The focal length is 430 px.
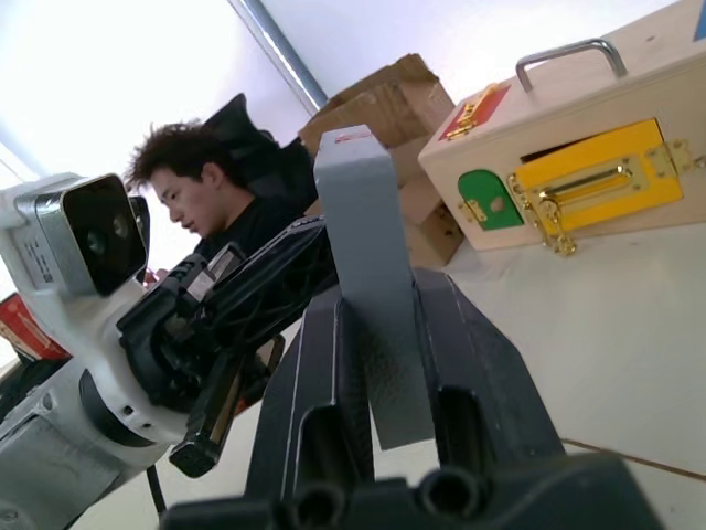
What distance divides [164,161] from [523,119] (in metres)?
0.793

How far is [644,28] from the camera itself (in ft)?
1.173

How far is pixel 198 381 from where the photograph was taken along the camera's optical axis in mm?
160

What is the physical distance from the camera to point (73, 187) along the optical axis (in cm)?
14.5

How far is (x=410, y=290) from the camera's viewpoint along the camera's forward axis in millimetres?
89

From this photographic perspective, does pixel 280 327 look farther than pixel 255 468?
Yes

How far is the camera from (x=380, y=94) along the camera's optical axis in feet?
1.803

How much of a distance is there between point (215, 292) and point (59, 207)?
0.190 ft

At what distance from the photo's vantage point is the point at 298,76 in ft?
3.288

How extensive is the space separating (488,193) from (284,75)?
753mm

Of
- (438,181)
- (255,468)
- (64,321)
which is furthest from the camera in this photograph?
(438,181)

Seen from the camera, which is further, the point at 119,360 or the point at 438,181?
the point at 438,181

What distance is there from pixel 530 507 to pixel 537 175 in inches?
14.06

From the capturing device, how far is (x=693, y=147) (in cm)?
29.3

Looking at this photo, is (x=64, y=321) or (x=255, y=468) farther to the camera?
(x=64, y=321)

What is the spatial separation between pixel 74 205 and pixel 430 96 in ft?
1.856

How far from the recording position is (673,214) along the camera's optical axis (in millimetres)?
333

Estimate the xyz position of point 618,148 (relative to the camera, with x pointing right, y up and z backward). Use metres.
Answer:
(0.198, 0.085, -0.318)

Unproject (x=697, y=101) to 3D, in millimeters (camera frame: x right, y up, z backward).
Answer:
(223, 104, -275)

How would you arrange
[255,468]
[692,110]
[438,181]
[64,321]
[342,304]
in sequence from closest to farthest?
1. [255,468]
2. [342,304]
3. [64,321]
4. [692,110]
5. [438,181]

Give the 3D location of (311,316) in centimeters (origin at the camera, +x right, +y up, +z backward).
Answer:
(-0.8, -1.1, -8.6)

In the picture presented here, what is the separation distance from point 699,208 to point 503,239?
6.38 inches

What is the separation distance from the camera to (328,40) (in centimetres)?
93.0
